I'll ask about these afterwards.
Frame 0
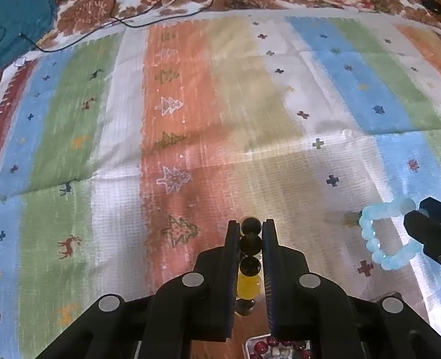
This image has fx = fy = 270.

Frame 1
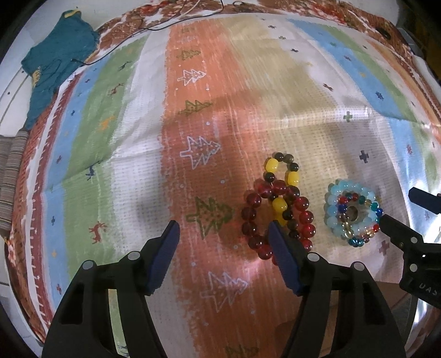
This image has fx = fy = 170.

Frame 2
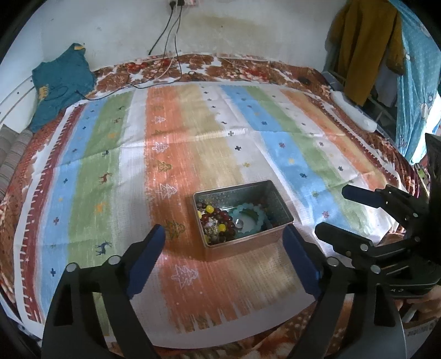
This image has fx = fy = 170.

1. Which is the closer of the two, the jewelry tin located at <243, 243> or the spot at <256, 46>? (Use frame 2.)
the jewelry tin located at <243, 243>
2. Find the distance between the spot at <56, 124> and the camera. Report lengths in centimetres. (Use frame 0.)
38.4 cm
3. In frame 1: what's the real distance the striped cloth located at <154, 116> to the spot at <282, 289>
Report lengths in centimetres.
24.1 cm
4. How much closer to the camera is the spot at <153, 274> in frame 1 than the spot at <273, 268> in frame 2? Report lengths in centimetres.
17.8 cm
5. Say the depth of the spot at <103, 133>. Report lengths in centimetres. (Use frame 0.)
36.9 cm
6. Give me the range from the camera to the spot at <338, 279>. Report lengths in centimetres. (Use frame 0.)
25.5 cm
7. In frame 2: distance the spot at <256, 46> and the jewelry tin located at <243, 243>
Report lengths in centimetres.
120.1 cm
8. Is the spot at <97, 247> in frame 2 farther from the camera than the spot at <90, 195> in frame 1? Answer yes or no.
yes
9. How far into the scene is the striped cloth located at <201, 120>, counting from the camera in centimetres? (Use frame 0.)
37.5 cm
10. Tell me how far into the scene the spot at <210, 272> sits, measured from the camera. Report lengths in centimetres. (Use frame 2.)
23.6 cm
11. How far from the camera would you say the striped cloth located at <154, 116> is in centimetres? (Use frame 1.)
19.2 cm
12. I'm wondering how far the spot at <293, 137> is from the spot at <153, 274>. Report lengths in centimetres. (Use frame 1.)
17.4 cm
